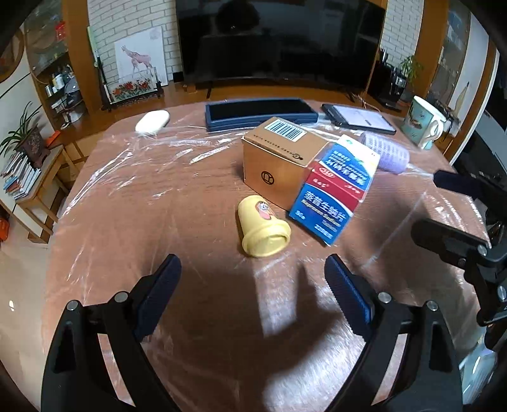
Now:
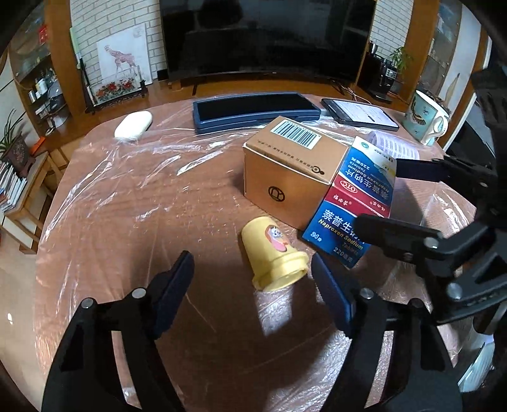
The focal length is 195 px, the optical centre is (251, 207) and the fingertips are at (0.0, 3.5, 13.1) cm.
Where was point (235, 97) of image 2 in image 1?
[244, 101]
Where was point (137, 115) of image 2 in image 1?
[155, 113]
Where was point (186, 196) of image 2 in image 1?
[196, 180]
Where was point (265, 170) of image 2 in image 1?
[258, 157]
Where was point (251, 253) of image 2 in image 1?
[243, 222]
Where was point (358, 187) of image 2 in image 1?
[335, 173]
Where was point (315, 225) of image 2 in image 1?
[299, 205]
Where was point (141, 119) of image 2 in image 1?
[159, 116]
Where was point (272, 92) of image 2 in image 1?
[279, 97]
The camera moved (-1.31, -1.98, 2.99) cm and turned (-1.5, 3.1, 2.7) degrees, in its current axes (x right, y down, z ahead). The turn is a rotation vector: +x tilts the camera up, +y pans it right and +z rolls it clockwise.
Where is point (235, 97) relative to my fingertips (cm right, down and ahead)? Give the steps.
Match in image 1: (244, 101)
Lens distortion: too large to triangulate
Depth by eye ≈ 23.3 cm
Right of the camera ≈ -2.2 cm
Down from the camera ≈ -14.8 cm
From the fingertips = (right, down, depth) - fingertips = (-2.2, -14.8, 23.3) - (0.0, 3.5, 13.1) = (-2.2, -18.3, 10.2) cm
Is that point where the fingertips would close? no
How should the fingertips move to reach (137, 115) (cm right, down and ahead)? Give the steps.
Match in image 1: (155, 113)
Lens distortion: too large to triangulate
Depth by eye ≈ 20.9 cm
Right of the camera ≈ -15.4 cm
Down from the camera ≈ -12.4 cm
From the fingertips = (right, down, depth) - fingertips = (-15.4, -12.4, 20.9) - (0.0, 3.5, 13.1) = (-15.4, -15.9, 7.8) cm
Is that point where the fingertips would close? no
